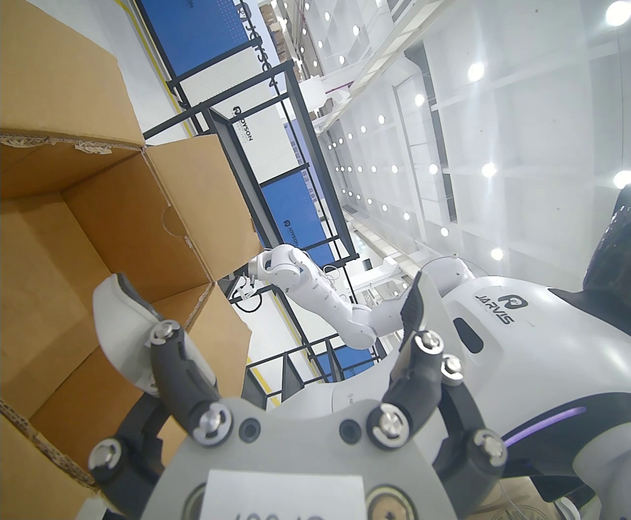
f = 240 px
**Question:** Report the depth value at point (463, 66).
**Answer:** 3.69 meters

**Question:** Tell me which of point (344, 182) and point (88, 332) is more distant from the lens.
**Answer:** Point (344, 182)

**Question:** What distance separates point (63, 261) from the camera?
**Answer:** 0.31 meters

**Question:** Distance of point (451, 105) from the lens?
**Answer:** 4.12 meters

**Question:** distance from camera to point (305, 276)?
**Answer:** 0.60 meters

**Question:** what is distance of point (381, 231) to the camera
**Answer:** 6.61 meters

